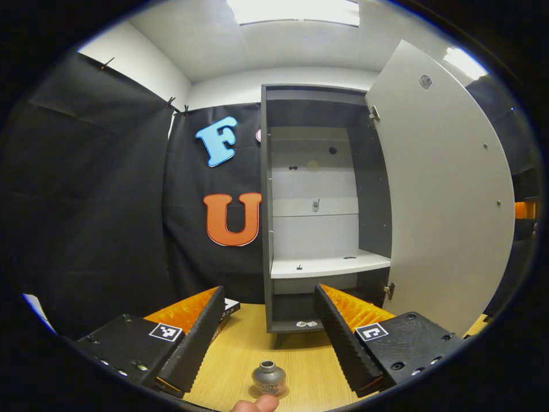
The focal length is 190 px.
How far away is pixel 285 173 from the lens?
27.12 inches

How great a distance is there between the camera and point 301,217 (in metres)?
0.655

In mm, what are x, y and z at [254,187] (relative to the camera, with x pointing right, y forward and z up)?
(-98, 875, 102)

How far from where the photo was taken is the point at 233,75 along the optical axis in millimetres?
1352

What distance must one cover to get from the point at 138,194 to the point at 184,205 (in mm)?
251

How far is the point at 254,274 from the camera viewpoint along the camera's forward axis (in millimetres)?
787

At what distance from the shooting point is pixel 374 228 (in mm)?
527

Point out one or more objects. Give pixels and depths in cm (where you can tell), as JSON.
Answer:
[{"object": "cabinet", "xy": [267, 228], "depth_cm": 40.8}, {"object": "bottle", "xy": [268, 377]}]

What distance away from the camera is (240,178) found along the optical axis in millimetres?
893

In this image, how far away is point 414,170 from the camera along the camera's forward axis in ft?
1.010

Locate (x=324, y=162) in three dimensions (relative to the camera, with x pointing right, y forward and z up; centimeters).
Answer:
(19.9, 69.2, 19.6)

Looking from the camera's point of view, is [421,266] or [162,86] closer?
[421,266]

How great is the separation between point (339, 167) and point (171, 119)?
1102 mm

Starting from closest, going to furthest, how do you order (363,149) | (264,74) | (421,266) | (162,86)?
(421,266) < (363,149) < (162,86) < (264,74)

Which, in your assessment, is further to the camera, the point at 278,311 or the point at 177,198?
the point at 177,198

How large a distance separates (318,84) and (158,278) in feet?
3.793

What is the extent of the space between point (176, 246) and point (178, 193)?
313 millimetres

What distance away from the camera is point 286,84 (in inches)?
18.42
